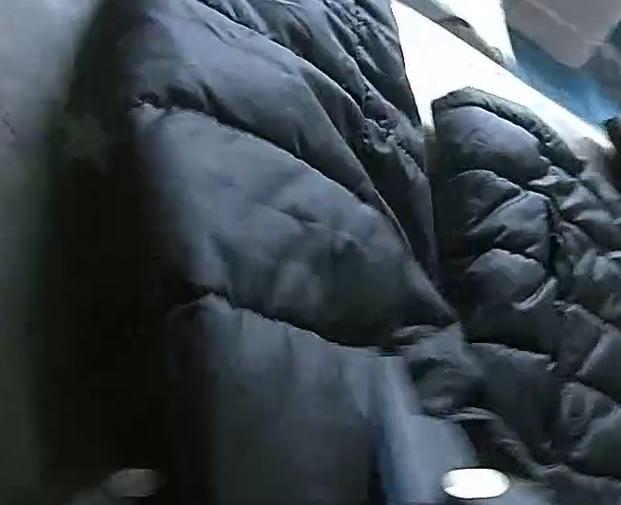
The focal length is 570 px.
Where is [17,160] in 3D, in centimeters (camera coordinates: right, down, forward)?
(-6.6, -2.0, 11.6)

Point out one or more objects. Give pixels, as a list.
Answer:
- dark navy puffer jacket (251, 135)

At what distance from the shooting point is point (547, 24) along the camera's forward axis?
1.249 meters

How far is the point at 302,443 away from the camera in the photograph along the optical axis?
0.087 metres

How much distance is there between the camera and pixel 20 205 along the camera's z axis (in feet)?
0.372

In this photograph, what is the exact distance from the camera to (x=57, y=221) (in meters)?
0.118

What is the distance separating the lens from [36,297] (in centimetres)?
10.9

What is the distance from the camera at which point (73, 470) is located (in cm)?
9.9

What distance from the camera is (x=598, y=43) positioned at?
129.7 centimetres

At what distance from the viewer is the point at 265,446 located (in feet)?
0.272
